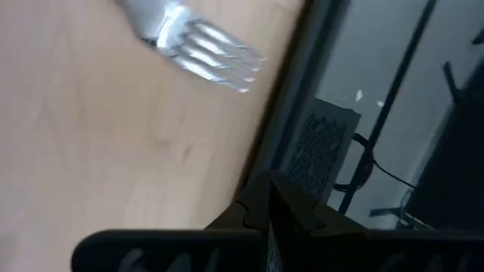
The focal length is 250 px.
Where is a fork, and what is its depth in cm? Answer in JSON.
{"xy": [200, 47], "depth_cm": 12.9}
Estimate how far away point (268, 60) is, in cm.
14.4
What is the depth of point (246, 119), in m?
0.149
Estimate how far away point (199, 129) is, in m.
0.140
